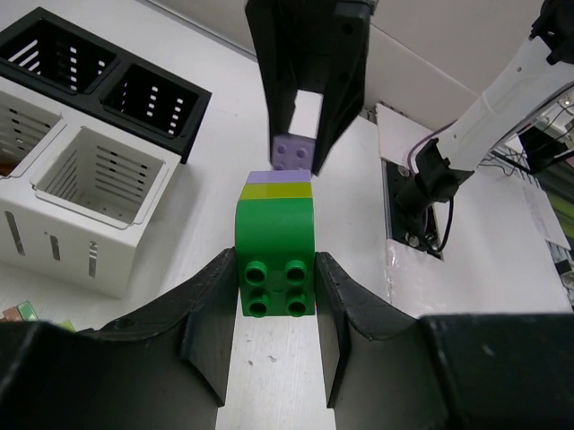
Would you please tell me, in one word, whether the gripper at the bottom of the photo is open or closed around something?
Closed
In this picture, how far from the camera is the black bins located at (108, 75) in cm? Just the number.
34.8
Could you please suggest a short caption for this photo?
Two robot grippers handling toy bricks
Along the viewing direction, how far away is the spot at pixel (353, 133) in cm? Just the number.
74.1
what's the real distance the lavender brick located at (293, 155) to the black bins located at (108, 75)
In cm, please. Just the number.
21.8
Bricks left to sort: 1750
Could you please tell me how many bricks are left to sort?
There are 1750 bricks left to sort.
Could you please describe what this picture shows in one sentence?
A black gripper holds a stack of green, yellow-green and lavender toy bricks above a white table, with black and white bins on the left and another robot arm on the right holding a purple brick.
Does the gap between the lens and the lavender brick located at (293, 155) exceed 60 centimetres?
nope
